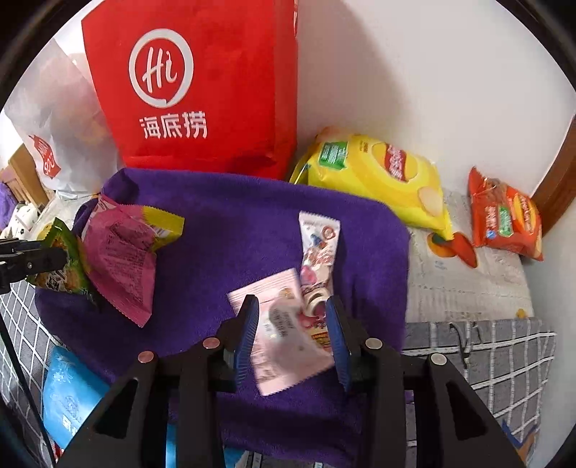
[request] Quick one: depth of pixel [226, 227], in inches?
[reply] approx. 7.9 in
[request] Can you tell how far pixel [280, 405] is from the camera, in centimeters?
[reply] approx. 11.7 cm
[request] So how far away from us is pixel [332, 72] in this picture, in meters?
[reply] approx. 0.198 m
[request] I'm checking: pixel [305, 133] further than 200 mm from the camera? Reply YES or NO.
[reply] YES
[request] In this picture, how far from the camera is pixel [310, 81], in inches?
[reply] approx. 8.4 in
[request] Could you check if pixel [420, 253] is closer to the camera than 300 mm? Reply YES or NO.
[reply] YES
